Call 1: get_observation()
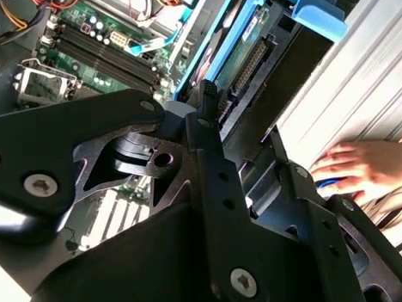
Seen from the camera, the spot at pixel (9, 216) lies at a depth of 64 millimetres.
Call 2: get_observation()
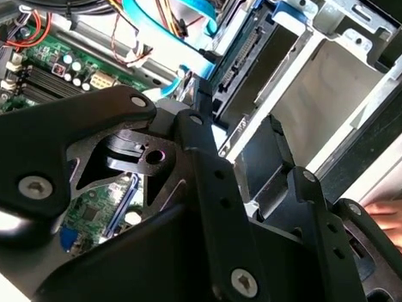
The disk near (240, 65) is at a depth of 181 millimetres.
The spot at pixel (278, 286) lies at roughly 76 millimetres from the camera.
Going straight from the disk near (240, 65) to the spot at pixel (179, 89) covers 94 millimetres.
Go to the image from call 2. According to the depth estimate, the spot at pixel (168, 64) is 328 millimetres from the camera.
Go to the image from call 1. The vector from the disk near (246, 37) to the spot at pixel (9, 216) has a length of 117 millimetres.
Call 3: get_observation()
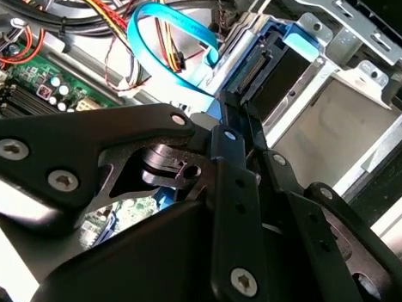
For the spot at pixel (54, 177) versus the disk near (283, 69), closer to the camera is the spot at pixel (54, 177).
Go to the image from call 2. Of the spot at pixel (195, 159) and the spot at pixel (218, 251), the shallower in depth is the spot at pixel (218, 251).
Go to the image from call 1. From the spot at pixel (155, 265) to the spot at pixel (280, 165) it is 78 millimetres.
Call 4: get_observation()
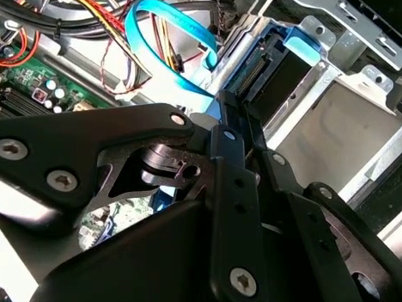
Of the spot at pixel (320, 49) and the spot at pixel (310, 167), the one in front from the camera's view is the spot at pixel (320, 49).
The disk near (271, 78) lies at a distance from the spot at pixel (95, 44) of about 195 millimetres.
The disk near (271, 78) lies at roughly 154 millimetres from the camera.
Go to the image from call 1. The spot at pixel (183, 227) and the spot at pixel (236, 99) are 75 millimetres apart.
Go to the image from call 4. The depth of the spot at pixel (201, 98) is 155 millimetres.
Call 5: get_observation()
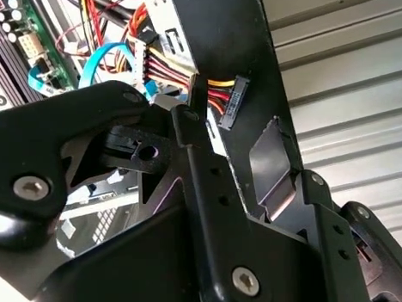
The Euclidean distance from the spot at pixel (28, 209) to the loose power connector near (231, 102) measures 96 millimetres.
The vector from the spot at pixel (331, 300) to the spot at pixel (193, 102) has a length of 84 millimetres.
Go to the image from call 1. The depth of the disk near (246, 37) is 146 millimetres.
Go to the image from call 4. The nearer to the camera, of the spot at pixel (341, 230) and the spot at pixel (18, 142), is the spot at pixel (18, 142).
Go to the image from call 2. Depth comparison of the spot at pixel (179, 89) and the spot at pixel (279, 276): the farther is the spot at pixel (179, 89).
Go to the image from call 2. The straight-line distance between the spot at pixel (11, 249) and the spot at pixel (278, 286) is 56 millimetres.
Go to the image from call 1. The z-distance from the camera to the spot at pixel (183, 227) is 80 millimetres.
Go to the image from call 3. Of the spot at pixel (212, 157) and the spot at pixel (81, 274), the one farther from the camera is the spot at pixel (212, 157).
